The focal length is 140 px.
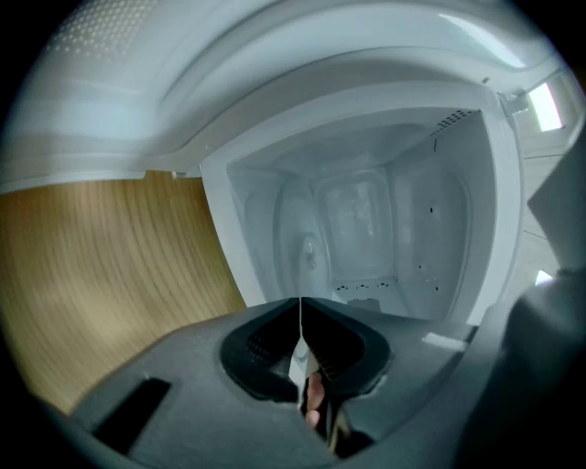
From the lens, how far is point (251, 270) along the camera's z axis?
0.10 metres

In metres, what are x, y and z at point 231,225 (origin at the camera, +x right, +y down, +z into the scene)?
(-0.046, -0.006, 0.095)

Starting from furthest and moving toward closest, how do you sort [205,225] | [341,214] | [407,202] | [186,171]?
[341,214] > [407,202] > [205,225] > [186,171]

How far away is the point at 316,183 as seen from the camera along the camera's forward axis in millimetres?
295

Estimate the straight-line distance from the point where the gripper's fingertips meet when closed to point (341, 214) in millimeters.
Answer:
240

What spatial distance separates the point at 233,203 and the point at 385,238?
1.050 ft

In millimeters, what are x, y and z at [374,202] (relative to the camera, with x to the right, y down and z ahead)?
(174, -67, 274)

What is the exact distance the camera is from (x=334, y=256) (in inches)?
13.28

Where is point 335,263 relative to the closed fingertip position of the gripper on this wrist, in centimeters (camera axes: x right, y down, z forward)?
(9.7, 2.3, 23.2)

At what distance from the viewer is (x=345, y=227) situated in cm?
31.1

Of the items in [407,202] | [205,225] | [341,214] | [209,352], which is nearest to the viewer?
[209,352]

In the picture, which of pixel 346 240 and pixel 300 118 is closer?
pixel 300 118

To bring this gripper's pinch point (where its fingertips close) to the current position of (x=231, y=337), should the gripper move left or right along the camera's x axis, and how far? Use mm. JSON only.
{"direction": "left", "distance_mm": 39}

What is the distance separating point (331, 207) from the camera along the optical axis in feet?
1.01

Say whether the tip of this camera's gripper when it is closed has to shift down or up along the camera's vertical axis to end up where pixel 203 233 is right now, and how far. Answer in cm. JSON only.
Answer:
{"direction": "up", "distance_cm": 5.4}

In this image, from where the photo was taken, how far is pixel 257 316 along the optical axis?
3.02 inches

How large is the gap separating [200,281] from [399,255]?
0.35 meters

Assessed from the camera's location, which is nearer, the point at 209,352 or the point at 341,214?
the point at 209,352

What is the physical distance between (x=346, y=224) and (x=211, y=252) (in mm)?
278

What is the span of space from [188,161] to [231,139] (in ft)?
0.11

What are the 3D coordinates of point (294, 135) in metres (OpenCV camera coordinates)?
(0.000, -0.054, 0.066)

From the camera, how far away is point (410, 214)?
202mm

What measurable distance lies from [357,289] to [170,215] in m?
0.37

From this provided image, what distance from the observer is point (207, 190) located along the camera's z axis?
93 mm

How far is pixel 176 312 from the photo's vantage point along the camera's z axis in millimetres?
78

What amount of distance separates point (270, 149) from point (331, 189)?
0.24 m
